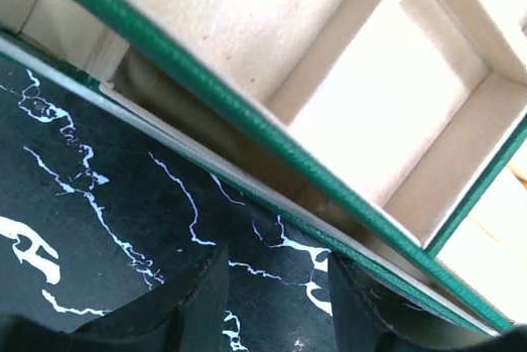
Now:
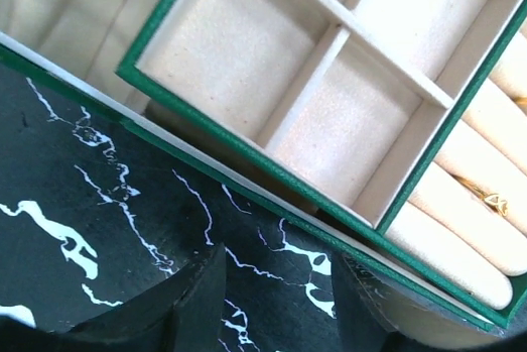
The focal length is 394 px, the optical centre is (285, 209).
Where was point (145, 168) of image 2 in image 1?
[114, 151]
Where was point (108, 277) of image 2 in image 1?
[73, 282]
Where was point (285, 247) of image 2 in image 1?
[284, 243]
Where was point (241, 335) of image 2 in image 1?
[233, 341]
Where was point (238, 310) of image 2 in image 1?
[229, 314]
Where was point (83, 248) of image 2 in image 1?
[40, 248]
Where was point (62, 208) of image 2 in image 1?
[11, 199]
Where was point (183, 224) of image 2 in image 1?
[164, 217]
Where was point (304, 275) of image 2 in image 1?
[305, 274]
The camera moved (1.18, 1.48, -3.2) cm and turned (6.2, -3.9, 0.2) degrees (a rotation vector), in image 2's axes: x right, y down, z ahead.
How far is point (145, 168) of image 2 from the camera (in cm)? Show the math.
Same point in image 1: (114, 151)
Lens distortion: small
With the camera's turn undone = (114, 151) rotated by (-6.2, 3.9, -0.2) degrees = (146, 196)
Shift in y = 196 - 168 = 28 px
Pixels from centre = 196 - 209 = -13 px
Depth = (focal length · move down - pixels from centre · move ahead) / shift = (394 · 1.48 - (-13) · (-3.2)) / 28 = (583.12 - 41.6) / 28 = 541.52 / 28 = 19.3 cm
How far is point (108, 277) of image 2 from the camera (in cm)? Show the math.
Same point in image 1: (73, 282)
Lens distortion: small
With the camera's turn undone = (73, 282) rotated by (-6.2, 3.9, -0.2) degrees = (102, 325)
Shift in y = 325 - 277 = 48 px
Pixels from centre = 325 - 209 = 116 px
Depth = (focal length · move down - pixels from centre · move ahead) / shift = (394 · 1.48 - 116 · (-3.2)) / 48 = (583.12 - (-371.2)) / 48 = 954.32 / 48 = 19.9 cm
